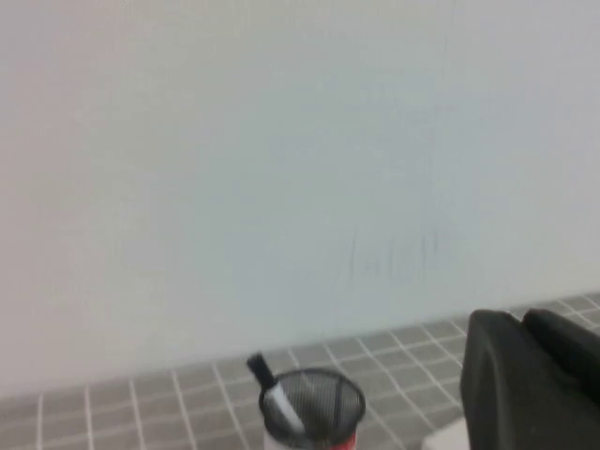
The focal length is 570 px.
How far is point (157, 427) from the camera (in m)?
0.60
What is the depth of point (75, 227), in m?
0.58
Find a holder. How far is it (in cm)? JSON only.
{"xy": [317, 404], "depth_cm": 50.8}
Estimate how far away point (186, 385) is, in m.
0.66
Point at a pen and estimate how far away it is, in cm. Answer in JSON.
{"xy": [262, 371], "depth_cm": 49.6}
